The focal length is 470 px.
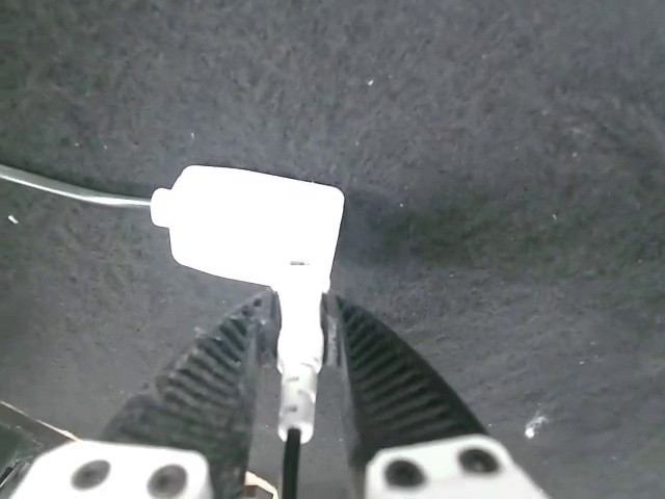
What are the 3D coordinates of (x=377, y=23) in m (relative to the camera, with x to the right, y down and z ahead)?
(0.012, -0.051, 0.110)

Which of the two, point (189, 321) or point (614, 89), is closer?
point (614, 89)

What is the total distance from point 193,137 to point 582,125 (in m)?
0.103

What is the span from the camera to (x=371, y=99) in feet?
0.399

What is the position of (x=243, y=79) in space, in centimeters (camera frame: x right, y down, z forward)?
(-2.1, -4.2, 12.2)

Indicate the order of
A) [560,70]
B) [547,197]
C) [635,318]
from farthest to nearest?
[635,318] → [547,197] → [560,70]

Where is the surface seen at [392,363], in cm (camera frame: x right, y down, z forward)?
(1.4, 2.6, 10.2)

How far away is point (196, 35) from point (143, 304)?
105mm

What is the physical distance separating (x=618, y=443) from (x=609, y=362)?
54mm

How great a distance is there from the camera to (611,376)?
6.81 inches

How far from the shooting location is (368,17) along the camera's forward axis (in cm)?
11.0

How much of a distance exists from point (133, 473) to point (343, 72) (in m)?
0.096

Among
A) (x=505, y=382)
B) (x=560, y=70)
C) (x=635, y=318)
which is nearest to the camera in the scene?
(x=560, y=70)

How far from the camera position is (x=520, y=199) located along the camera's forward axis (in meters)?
0.134

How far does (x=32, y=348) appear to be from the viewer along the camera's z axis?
0.209m

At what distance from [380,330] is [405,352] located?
0.034 feet

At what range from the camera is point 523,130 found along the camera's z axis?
122 mm

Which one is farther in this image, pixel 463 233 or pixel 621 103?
pixel 463 233

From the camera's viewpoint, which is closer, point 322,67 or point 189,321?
point 322,67

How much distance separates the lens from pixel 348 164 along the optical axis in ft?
0.439

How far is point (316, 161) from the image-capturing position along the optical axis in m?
0.134

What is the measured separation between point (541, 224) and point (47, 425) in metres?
0.257

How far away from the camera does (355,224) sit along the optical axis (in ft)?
0.479
